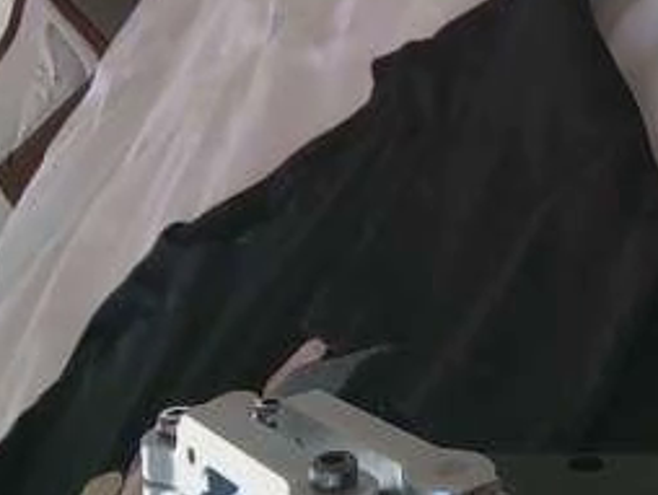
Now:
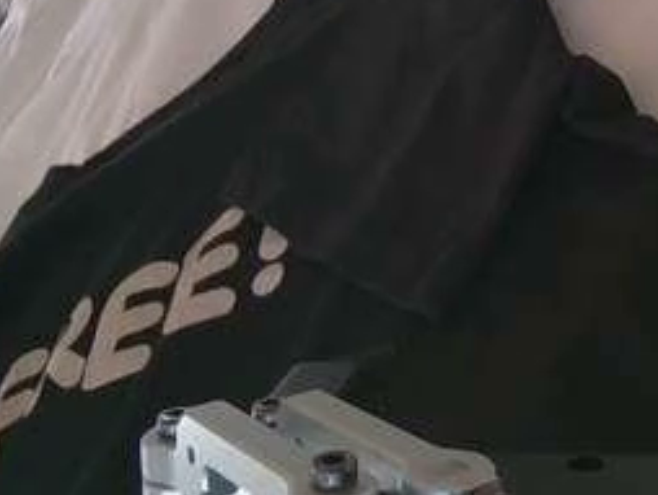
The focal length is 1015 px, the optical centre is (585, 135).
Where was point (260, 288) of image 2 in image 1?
hidden
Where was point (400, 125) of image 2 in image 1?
[492, 267]
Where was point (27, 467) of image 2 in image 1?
out of view
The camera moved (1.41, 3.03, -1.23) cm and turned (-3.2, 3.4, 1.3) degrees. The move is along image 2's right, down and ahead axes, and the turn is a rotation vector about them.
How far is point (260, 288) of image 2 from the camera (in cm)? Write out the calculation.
In image 1: hidden, so can't triangulate
Depth ≈ 35.3 cm
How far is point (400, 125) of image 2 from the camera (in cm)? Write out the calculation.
In image 1: (492, 267)
Lens distortion: small
Corrected for the turn = (492, 267) rotated by (3.2, -3.4, -1.3) degrees = (434, 213)
Parallax in y = 213 - 125 = 88 px
Pixels from centre = 213 - 135 = 78 px
Depth = (focal length * move down - pixels from centre * move ahead) / parallax = (1015 * 3.03 - 78 * (-1.23)) / 88 = (3075.45 - (-95.94)) / 88 = 3171.39 / 88 = 36.0 cm
